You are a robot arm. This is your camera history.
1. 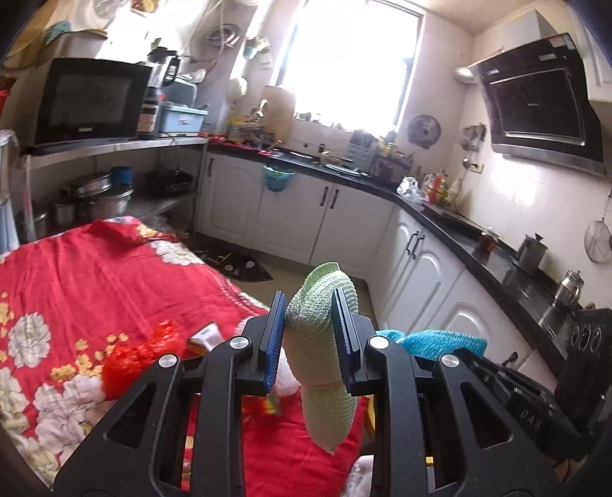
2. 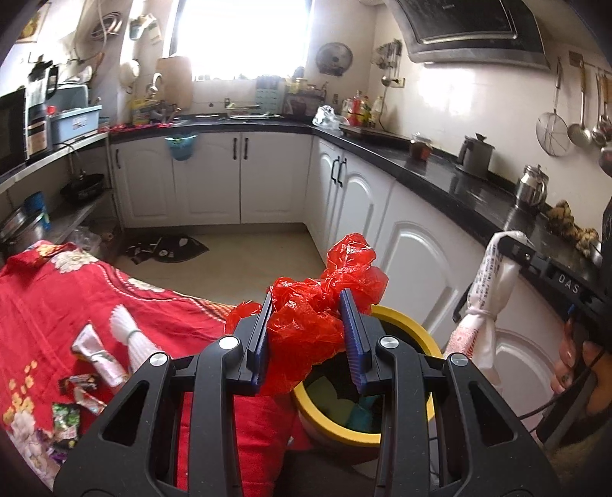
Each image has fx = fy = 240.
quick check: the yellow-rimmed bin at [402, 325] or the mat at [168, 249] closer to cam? The yellow-rimmed bin is nearer the lens.
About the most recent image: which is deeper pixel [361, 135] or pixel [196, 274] Pixel [196, 274] is further.
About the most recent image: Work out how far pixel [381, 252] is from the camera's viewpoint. 0.69 m.
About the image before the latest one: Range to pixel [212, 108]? Depth: 1.45 m.
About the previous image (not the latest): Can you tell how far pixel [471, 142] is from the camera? It's 1.38 m away.
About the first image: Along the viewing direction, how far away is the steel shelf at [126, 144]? The depth is 0.64 m.
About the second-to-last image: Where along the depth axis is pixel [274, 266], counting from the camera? The camera is 1.64 m from pixel [274, 266].
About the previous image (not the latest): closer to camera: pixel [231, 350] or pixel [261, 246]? I'd say pixel [231, 350].
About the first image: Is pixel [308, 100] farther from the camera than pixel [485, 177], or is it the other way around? Pixel [308, 100], it's more distant.
